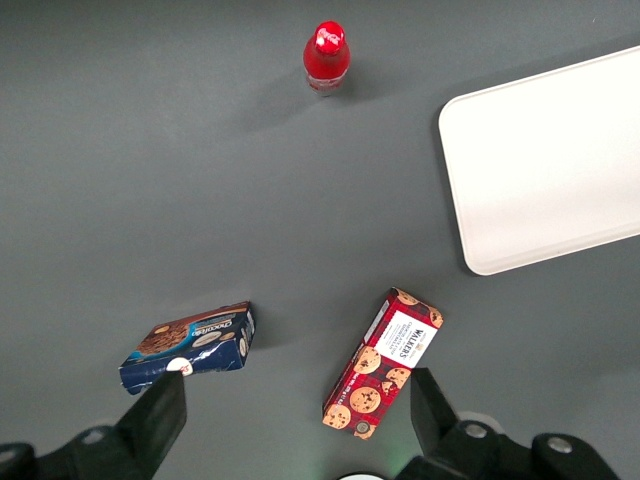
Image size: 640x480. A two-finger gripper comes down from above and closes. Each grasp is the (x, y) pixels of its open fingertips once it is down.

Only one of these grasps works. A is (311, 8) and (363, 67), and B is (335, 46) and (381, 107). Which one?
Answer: A

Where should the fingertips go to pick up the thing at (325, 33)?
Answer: [[301, 20], [350, 78]]

